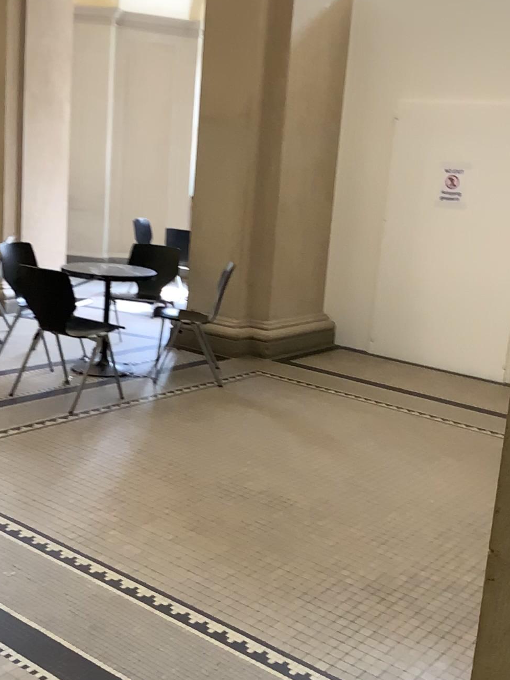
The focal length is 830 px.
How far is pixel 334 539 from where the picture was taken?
11.3ft

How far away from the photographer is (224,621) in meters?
2.75

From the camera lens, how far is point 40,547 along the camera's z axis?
3160mm

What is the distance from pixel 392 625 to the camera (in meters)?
2.81

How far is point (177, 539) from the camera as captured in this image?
3.33 m

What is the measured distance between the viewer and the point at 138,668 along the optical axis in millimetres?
2460

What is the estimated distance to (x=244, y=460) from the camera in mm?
4274

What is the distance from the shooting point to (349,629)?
2.76m

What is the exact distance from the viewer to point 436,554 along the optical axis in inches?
132
